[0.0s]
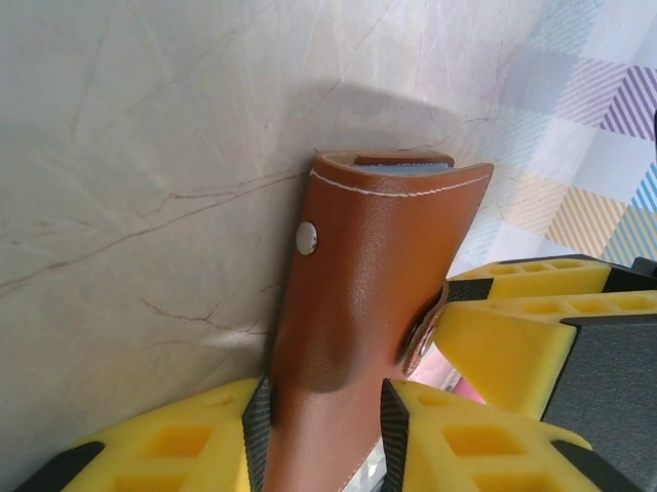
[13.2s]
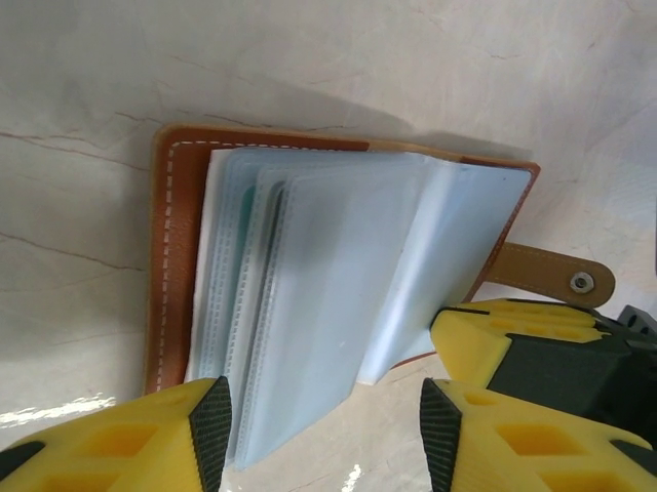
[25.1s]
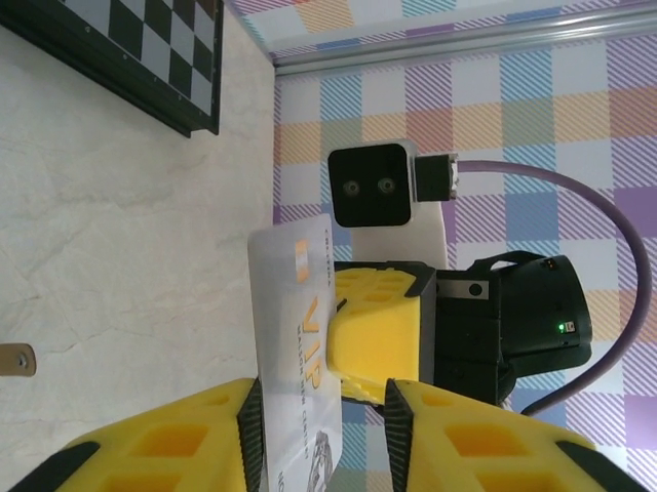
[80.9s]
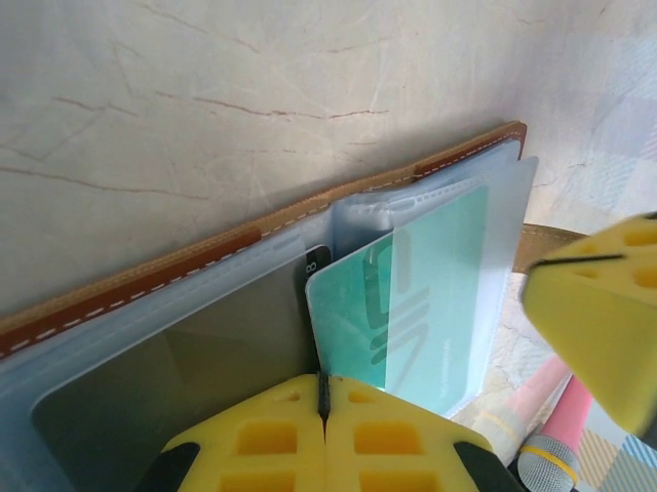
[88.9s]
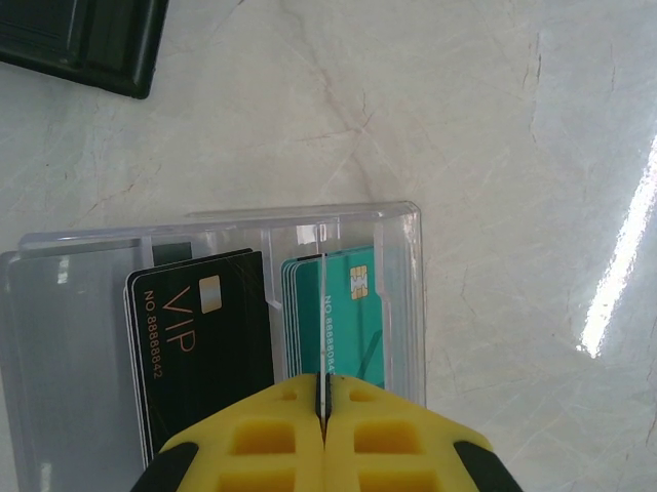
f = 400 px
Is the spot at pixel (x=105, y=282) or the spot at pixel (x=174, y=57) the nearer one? the spot at pixel (x=105, y=282)
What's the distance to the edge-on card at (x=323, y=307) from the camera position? 4.8 in
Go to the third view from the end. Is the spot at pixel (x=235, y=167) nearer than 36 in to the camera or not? yes
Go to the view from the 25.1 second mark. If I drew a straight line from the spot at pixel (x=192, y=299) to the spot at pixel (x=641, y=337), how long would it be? 28.9 in
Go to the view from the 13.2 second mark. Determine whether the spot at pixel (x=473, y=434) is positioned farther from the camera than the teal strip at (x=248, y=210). no
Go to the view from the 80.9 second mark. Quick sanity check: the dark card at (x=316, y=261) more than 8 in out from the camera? no
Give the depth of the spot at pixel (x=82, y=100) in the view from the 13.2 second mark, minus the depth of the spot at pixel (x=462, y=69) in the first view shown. -1.7 in
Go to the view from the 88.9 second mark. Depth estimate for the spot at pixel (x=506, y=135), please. 6.1 in
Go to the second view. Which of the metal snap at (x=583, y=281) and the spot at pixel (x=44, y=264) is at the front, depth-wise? the spot at pixel (x=44, y=264)
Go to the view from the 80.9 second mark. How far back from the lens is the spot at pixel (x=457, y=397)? 5.5 in
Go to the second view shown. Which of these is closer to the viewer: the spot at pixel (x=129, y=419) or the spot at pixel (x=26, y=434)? the spot at pixel (x=129, y=419)
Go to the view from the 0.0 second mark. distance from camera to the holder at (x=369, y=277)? 3.1 in
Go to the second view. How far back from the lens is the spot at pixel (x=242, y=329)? 4.0 in
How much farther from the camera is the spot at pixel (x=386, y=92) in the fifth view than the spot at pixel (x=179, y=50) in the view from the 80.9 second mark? 4.0 in
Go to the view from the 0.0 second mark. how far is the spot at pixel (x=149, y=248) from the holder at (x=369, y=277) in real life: 1.6 in
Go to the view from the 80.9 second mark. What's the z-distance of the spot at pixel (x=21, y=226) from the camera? 2.0 in
